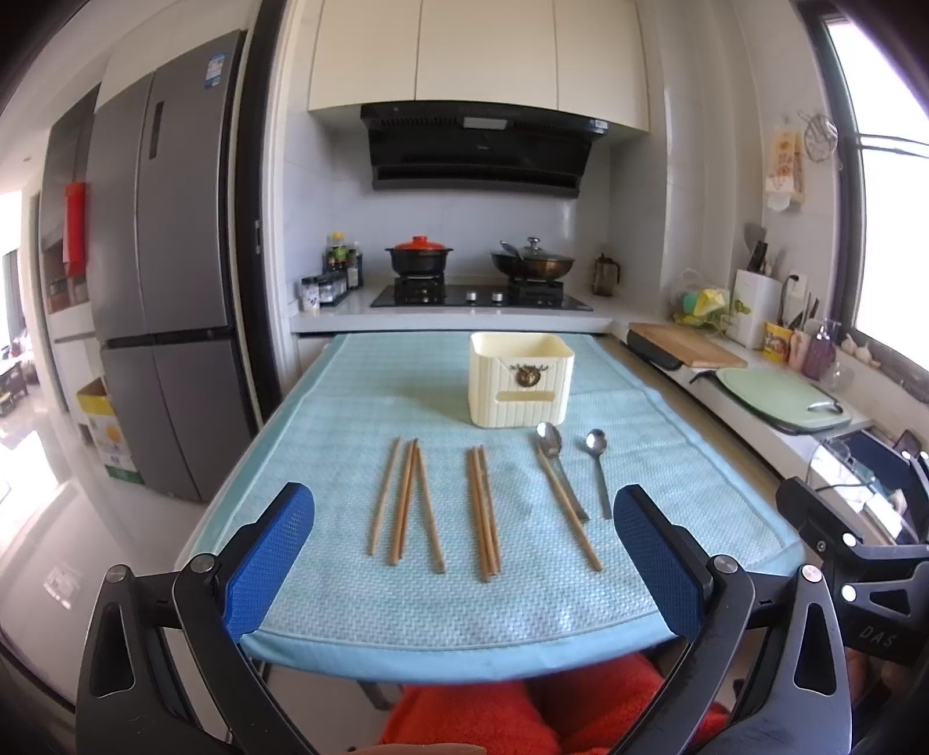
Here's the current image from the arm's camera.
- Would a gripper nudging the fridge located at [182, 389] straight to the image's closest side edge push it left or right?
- Left
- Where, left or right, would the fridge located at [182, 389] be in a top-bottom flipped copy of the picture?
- Left
